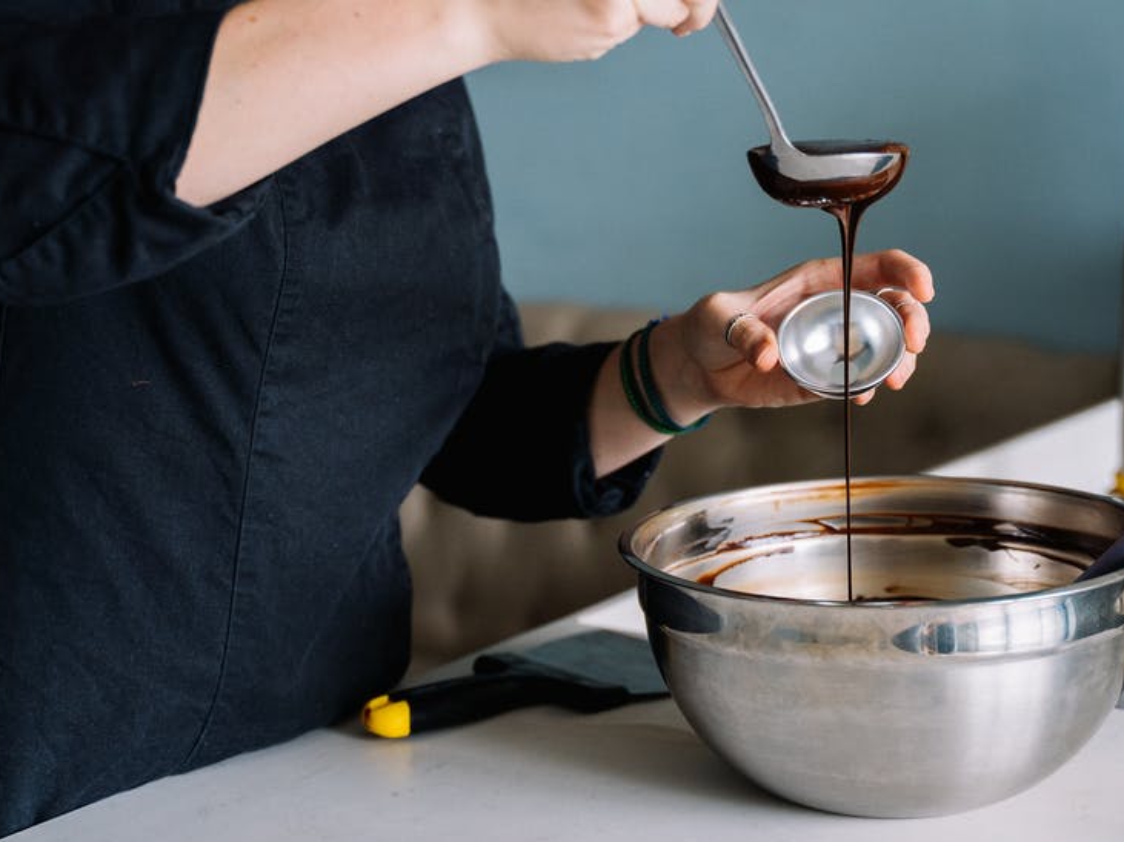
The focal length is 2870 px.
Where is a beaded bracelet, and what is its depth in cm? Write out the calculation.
Location: (646, 386)
Edges: (628, 338), (669, 434)
Apparent span = sqrt((669 - 628)**2 + (434 - 338)**2) = 104 px
Physical span ~ 6.2 cm
Distance = focal length * physical span / apparent span = 2870 * 6.2 / 104 = 171.1 cm
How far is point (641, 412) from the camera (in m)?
1.701
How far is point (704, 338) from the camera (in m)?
1.628
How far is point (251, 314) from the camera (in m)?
1.563
